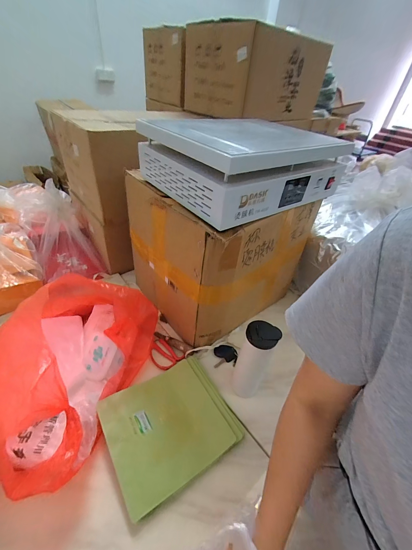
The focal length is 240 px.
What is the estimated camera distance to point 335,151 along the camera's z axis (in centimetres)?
55.8

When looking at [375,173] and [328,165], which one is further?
[375,173]

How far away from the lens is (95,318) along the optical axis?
693 millimetres

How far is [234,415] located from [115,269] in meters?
0.62

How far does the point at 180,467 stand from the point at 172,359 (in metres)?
0.24

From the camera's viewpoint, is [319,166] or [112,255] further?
[112,255]

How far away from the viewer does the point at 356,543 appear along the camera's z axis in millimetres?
309

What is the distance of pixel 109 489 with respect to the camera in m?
0.47

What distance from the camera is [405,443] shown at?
17.9 cm

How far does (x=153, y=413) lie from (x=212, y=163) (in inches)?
21.20

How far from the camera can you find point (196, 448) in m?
0.53

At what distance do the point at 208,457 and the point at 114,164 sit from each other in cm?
74.5

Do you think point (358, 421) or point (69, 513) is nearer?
point (358, 421)

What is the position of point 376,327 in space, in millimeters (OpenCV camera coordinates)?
(134, 41, 192)

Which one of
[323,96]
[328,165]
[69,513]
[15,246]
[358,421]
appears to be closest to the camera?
[358,421]

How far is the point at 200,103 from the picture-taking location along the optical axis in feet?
3.42

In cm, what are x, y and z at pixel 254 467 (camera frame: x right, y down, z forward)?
(10.1, 39.9, 50.7)

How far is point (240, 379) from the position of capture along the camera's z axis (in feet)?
2.15

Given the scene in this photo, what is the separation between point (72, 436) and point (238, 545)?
0.29 meters

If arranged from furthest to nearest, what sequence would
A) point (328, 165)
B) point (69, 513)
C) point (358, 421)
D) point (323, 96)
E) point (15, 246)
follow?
point (323, 96) → point (15, 246) → point (328, 165) → point (69, 513) → point (358, 421)

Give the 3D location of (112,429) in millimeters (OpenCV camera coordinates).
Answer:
(-193, 317, 502)

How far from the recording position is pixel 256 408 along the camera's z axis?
602 millimetres

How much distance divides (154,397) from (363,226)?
2.499 feet
